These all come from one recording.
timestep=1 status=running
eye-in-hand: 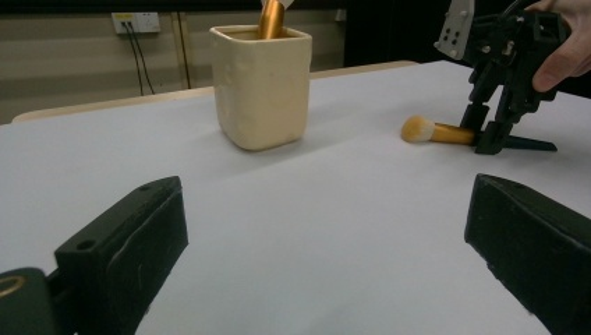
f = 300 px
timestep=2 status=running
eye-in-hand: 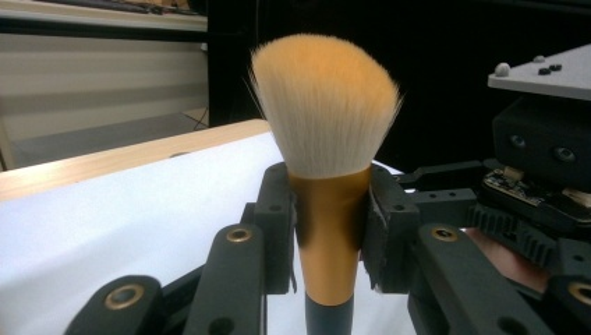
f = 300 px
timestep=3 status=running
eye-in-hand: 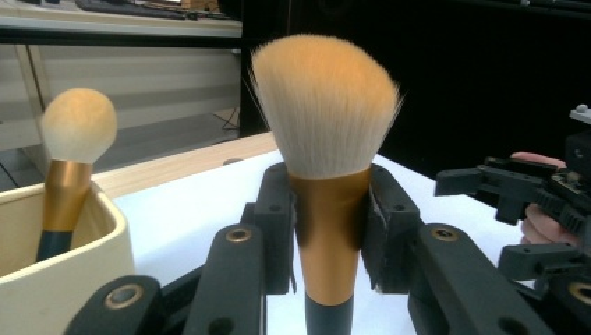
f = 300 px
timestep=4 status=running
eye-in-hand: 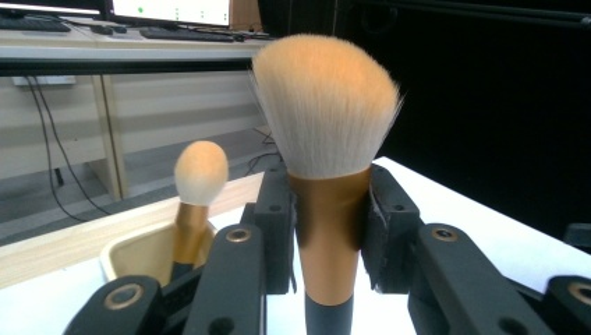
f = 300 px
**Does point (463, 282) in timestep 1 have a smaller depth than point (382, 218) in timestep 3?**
No.

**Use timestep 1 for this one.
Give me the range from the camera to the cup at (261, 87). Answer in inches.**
10.8 inches.

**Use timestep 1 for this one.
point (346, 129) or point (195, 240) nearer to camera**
Point (195, 240).

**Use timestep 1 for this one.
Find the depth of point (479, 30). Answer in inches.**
10.9 inches.

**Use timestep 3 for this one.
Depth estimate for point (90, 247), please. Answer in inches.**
6.6 inches.

